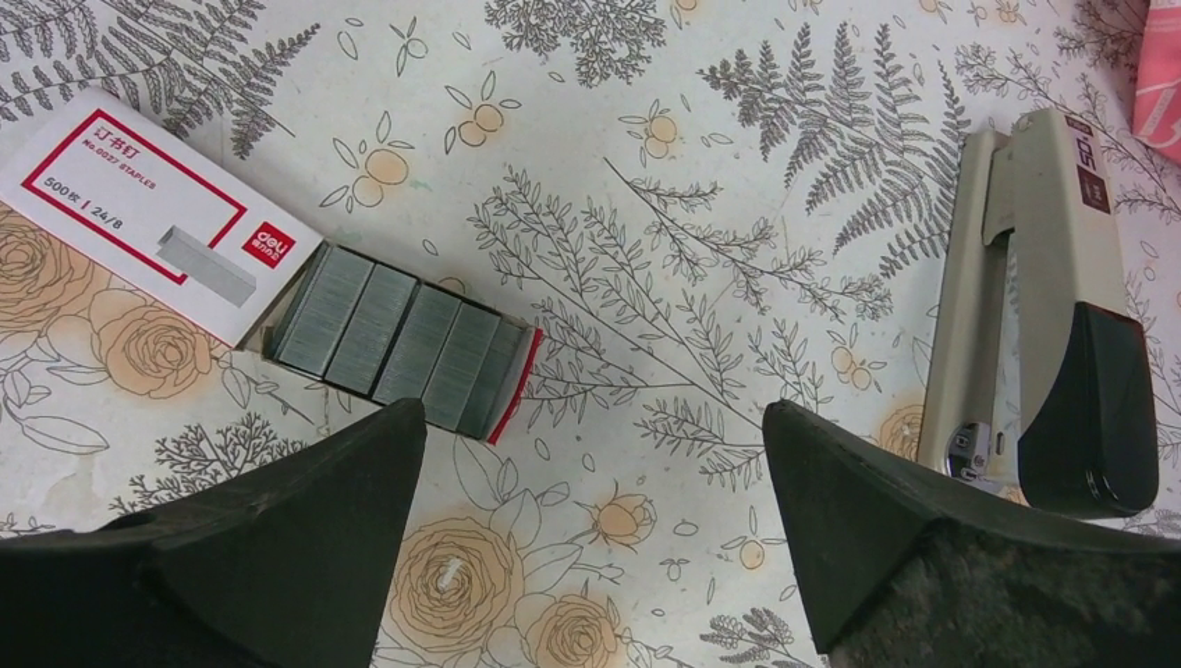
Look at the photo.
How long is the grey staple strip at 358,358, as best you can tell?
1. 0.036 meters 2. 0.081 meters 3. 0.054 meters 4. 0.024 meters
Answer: 1.
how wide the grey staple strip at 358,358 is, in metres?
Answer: 0.013 meters
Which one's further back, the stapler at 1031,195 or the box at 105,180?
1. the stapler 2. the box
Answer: 1.
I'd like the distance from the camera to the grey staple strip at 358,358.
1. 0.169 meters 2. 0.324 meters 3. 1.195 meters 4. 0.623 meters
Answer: 1.
